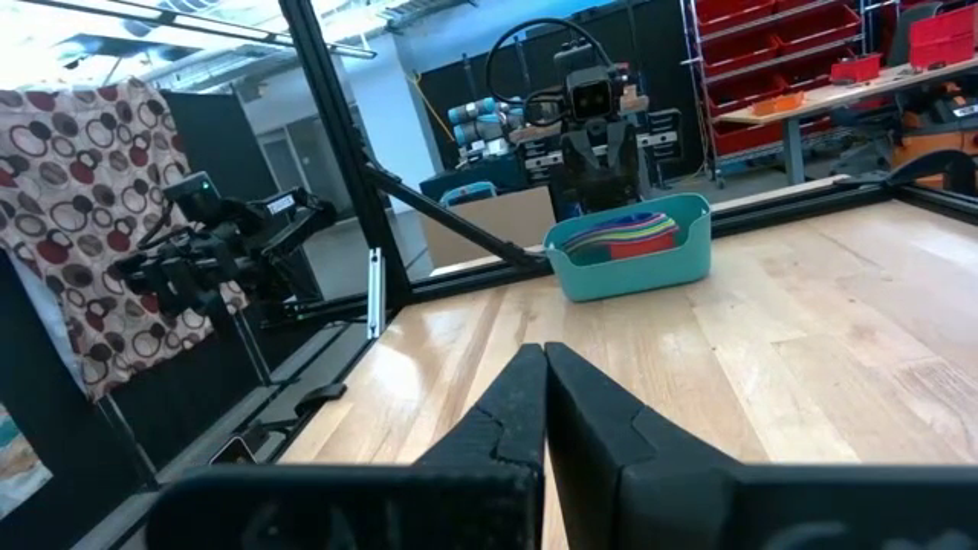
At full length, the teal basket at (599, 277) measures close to 17.7 cm.
